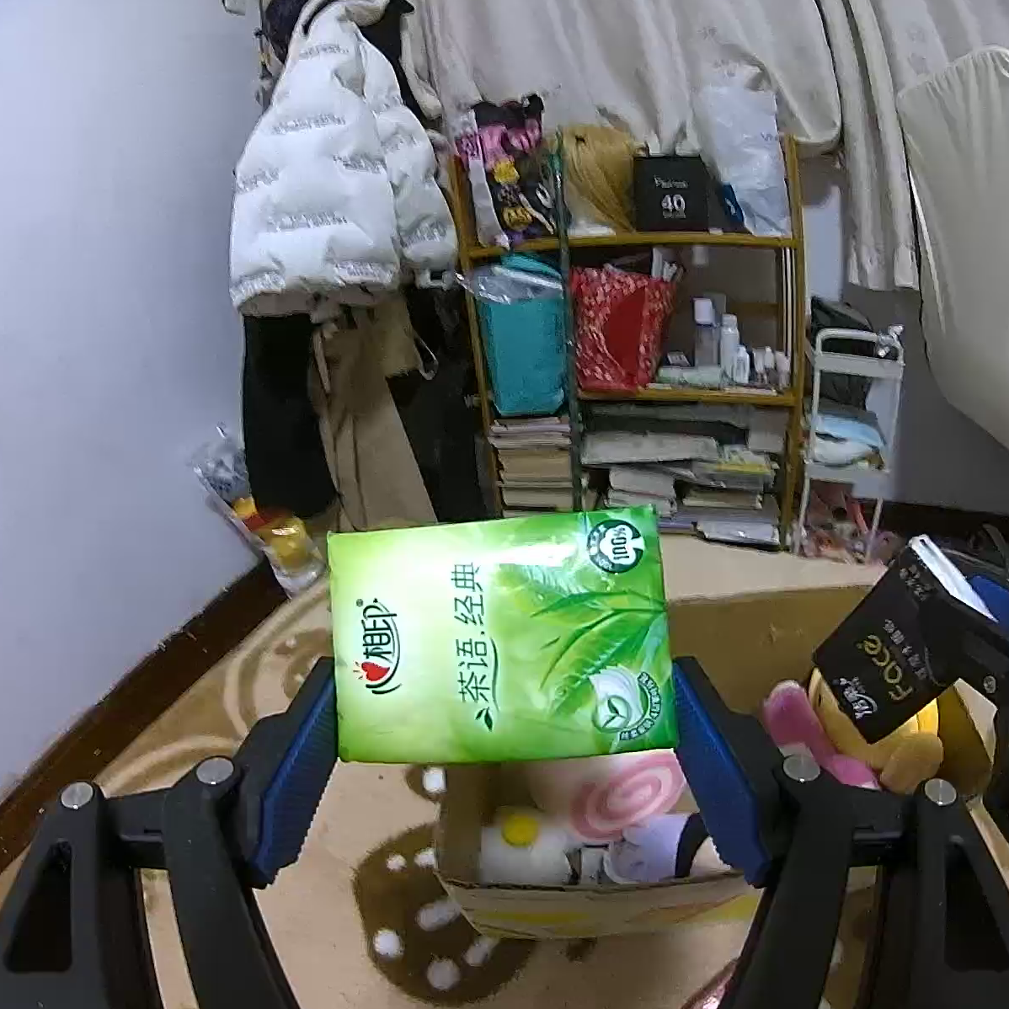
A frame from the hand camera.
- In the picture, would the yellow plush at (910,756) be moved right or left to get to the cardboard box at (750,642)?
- Left.
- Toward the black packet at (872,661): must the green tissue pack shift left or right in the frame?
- Right.
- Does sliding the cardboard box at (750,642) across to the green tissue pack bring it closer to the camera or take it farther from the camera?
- Closer.
